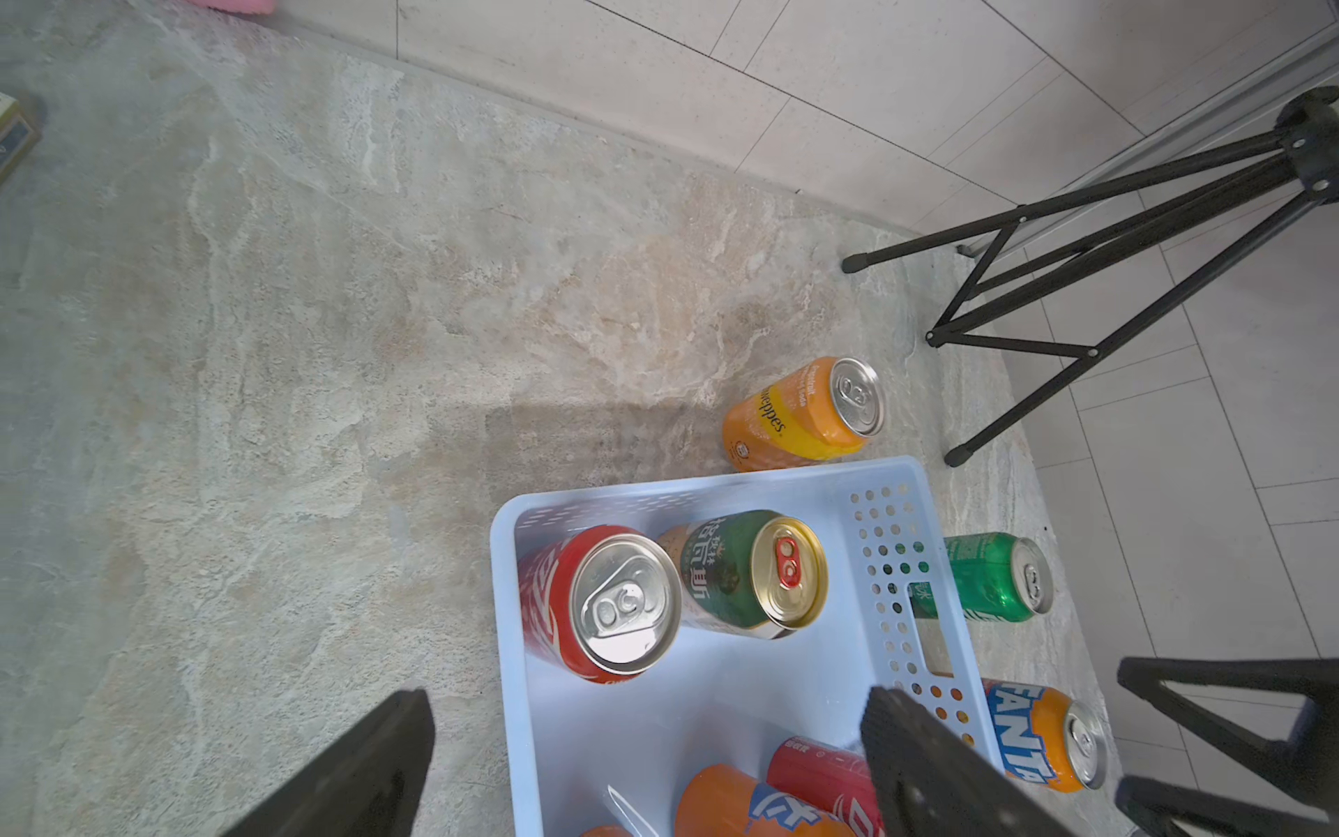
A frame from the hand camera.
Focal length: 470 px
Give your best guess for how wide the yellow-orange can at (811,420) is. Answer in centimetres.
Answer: 5.9 centimetres
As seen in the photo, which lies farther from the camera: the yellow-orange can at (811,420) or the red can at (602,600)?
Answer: the yellow-orange can
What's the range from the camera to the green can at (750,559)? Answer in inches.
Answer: 9.2 inches
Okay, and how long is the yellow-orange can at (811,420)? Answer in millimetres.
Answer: 117 millimetres
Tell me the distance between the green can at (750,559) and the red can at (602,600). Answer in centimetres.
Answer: 8.1 centimetres
